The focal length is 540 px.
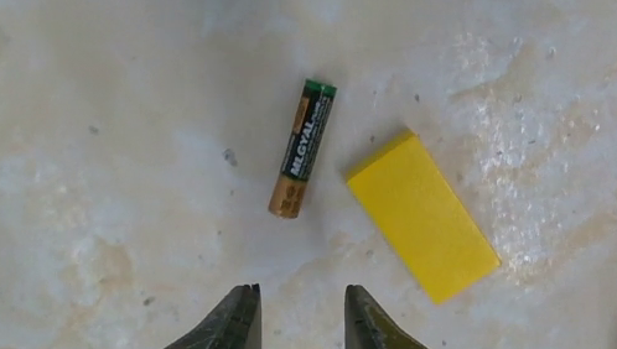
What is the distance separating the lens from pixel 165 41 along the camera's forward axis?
0.165 meters

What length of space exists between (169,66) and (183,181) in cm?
3.6

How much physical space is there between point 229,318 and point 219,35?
0.297 feet

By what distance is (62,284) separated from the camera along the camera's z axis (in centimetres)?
18.5

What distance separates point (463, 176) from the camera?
0.557 feet

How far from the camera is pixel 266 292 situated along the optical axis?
0.182m

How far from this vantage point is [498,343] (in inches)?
7.15

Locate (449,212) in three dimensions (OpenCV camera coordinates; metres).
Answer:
(0.042, 0.011, 0.159)

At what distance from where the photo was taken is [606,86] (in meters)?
0.162

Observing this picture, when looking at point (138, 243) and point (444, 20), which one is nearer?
point (444, 20)

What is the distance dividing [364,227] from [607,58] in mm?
88

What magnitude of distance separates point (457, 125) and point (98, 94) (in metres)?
0.112

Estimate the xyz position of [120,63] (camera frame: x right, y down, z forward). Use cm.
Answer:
(-5.7, -3.4, 16.8)

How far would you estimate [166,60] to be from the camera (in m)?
0.167

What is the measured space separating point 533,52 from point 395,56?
0.040 metres

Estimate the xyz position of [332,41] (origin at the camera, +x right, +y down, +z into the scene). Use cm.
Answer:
(0.7, -3.9, 16.3)

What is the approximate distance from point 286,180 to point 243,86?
0.032m

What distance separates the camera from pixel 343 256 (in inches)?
6.99

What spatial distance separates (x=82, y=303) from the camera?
0.186m
